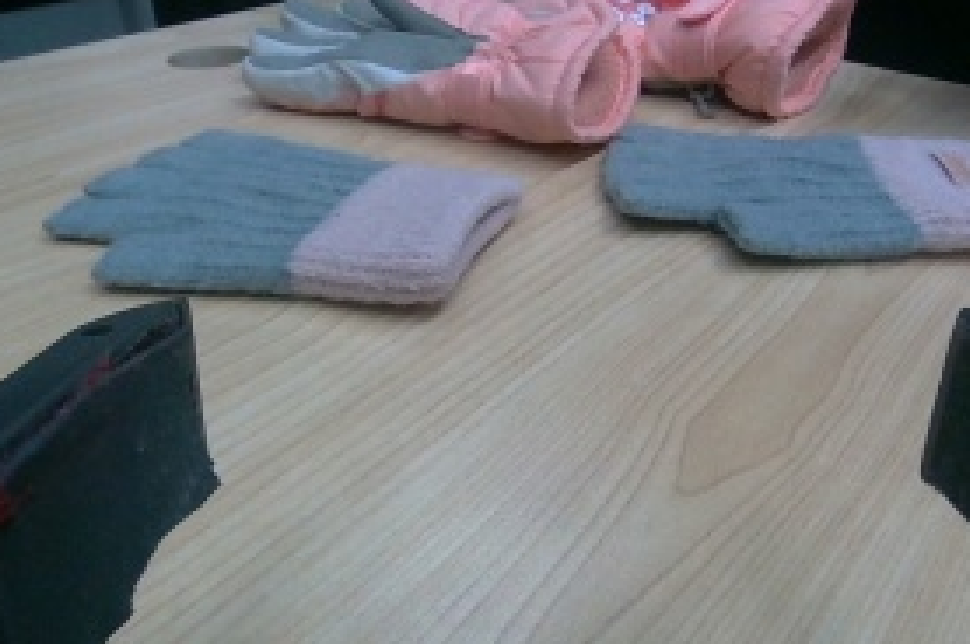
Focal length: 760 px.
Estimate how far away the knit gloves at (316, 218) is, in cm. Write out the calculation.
Real size ≈ 16.1 cm
Endpoints: (66, 203), (502, 230)
Size in the image = √((502 − 66)² + (230 − 203)²) = 437 px
Distance from the camera = focal length × real size ÷ size in the image = 760 × 16.1 ÷ 437 = 28.0 cm
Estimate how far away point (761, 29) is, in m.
0.345
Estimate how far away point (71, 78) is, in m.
0.426
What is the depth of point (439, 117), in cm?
34.5
